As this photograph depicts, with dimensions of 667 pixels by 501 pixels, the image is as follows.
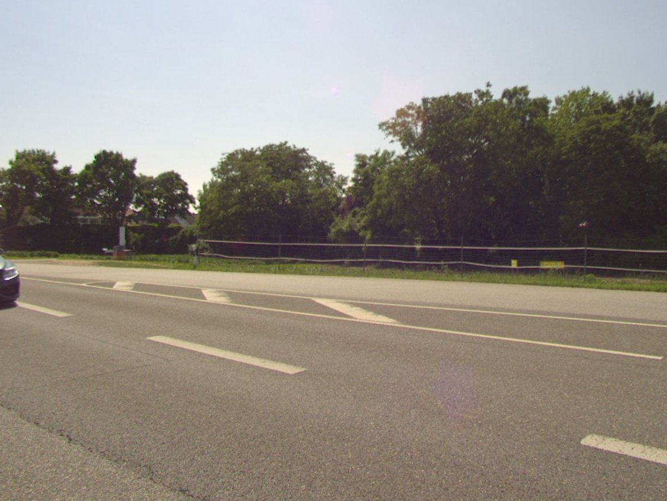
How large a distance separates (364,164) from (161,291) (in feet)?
145

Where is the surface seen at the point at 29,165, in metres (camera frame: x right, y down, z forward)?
(-39.51, -10.83, 76.80)

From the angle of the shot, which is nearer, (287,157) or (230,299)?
(230,299)

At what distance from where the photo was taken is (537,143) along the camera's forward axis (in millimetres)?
50115

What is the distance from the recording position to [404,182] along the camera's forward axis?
47648 mm

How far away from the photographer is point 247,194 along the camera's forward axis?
66903 millimetres

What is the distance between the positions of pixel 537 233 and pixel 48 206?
6297 centimetres

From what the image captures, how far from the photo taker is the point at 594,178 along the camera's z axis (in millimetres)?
42561

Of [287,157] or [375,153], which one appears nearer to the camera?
[375,153]

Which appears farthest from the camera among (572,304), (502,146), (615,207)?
(502,146)

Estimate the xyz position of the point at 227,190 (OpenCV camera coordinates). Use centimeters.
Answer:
(-1364, -755, 7546)

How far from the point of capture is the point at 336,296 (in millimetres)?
12837

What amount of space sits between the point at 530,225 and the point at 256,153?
4141cm

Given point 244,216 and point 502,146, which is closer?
point 502,146

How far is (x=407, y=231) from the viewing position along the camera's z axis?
57.4 m

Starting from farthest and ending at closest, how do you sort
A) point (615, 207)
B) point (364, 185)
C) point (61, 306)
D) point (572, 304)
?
point (364, 185)
point (615, 207)
point (61, 306)
point (572, 304)

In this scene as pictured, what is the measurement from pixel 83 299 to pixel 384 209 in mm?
40664

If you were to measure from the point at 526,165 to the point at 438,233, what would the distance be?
31.5 feet

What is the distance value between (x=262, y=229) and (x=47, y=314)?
199ft

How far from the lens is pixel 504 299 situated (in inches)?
474

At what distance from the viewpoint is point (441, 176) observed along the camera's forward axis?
43772 millimetres

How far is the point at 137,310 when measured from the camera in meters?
10.7

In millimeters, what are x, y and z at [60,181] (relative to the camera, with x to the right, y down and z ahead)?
(-37601, -9293, 81183)
